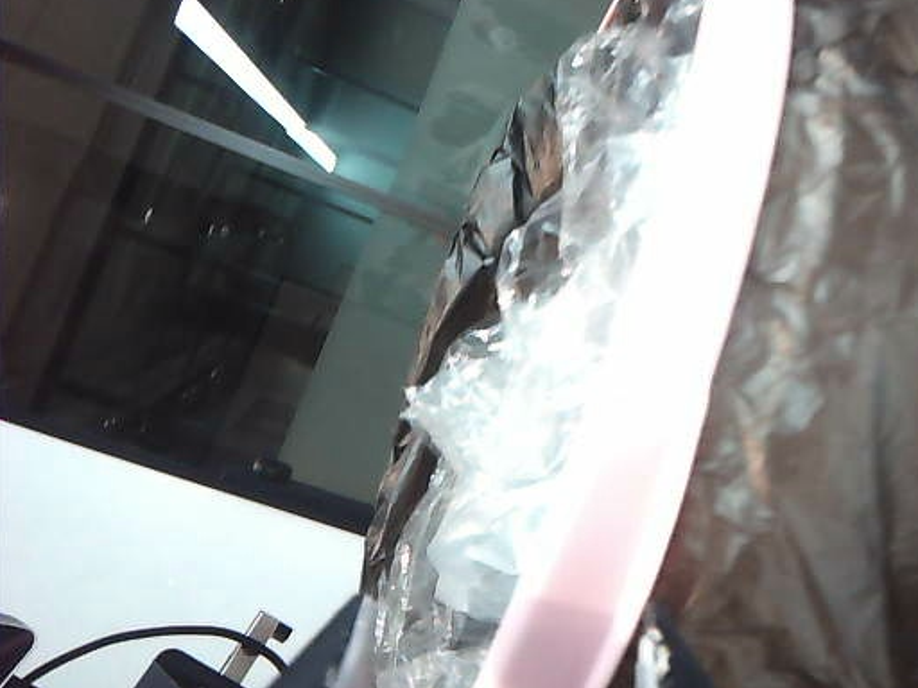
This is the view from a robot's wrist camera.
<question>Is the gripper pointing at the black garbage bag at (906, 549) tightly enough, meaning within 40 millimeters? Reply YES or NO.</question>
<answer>NO</answer>
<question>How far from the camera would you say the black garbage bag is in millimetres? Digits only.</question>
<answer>122</answer>
